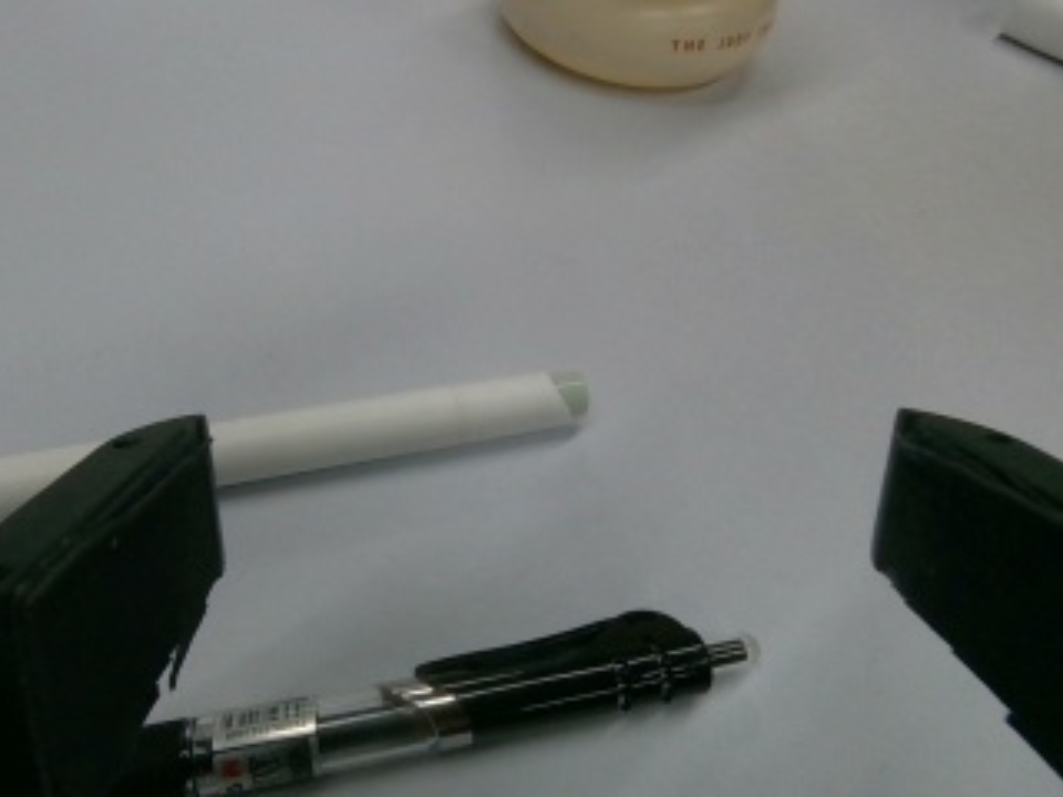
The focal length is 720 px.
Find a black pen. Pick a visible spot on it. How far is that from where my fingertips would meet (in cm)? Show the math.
Where the fingertips would meet: at (533, 446), depth: about 11.4 cm
Black pen: at (629, 659), depth: about 12.6 cm
Forward = object depth - fingertip depth = 12.6 - 11.4 = 1.2 cm
Right of the fingertips: about 1.8 cm
Down from the fingertips: about 3.8 cm
Straight-line distance = sqrt(forward^2 + right^2 + down^2) = sqrt(1.2^2 + 1.8^2 + 3.8^2) = 4.4 cm
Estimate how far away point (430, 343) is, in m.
0.175
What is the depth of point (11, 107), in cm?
21.4
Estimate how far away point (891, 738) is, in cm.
12.9
